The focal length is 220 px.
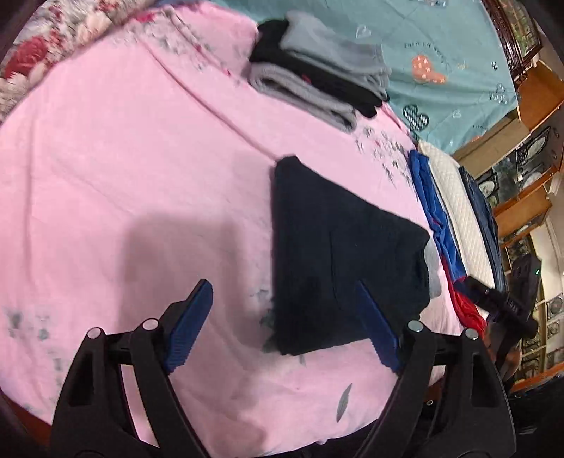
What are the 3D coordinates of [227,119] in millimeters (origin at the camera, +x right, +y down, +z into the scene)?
(-67, -131, 242)

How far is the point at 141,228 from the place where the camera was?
0.143 metres

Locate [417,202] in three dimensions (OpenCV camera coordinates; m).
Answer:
(0.373, -0.059, 0.510)

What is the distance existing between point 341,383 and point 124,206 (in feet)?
0.822

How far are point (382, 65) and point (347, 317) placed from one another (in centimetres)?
40.3

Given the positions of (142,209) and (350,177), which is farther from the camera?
(350,177)

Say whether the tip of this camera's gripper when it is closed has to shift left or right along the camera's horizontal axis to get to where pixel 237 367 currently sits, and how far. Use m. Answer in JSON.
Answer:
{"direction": "left", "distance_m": 0.032}

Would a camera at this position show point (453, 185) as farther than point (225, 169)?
Yes

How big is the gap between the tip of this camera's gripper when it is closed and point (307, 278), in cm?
4.9

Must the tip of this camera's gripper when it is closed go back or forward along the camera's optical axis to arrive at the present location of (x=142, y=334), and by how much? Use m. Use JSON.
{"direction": "back", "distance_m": 0.070}

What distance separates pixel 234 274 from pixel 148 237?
0.075 m

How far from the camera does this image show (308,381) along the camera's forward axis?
14.9 cm

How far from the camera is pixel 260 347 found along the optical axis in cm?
14.8

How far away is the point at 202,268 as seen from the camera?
158mm

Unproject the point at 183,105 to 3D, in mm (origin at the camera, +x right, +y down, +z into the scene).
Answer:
(-119, -144, 214)

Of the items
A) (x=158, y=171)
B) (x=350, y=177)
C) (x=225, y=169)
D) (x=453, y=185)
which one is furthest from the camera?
(x=453, y=185)

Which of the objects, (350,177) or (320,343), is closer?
(320,343)

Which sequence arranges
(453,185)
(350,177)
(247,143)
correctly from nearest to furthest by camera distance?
(247,143), (350,177), (453,185)

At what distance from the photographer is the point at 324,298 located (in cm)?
16.7

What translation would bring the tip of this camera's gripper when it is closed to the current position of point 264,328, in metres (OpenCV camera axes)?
(-0.014, 0.049, 0.029)

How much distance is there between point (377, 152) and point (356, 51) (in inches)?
9.50

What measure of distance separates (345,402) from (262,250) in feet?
0.582

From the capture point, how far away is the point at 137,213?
0.146 meters

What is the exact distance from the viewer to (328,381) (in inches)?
6.20

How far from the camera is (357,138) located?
420 mm

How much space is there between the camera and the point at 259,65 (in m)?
0.258

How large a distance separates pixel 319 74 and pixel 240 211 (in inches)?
9.89
